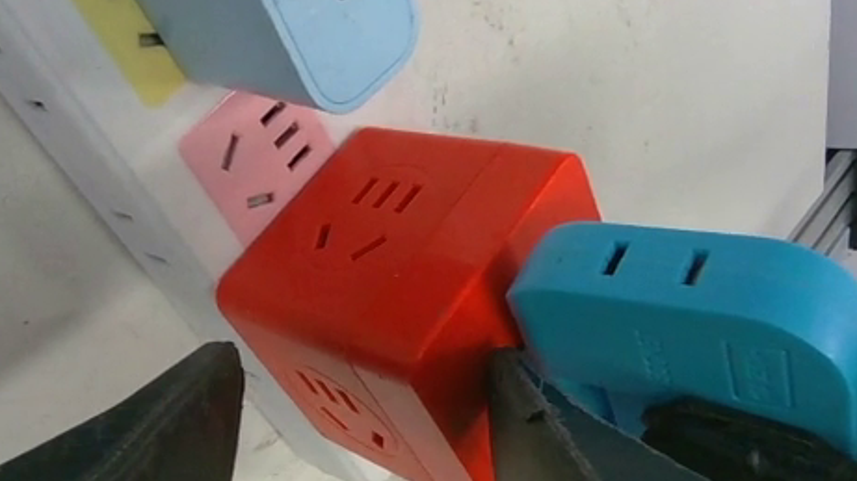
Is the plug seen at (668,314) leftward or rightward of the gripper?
Right
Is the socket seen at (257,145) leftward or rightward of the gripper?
Left
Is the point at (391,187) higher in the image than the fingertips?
Yes
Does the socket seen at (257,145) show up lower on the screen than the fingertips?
No
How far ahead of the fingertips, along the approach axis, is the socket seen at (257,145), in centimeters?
4.7 centimeters
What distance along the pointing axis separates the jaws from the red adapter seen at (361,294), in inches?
0.3 inches
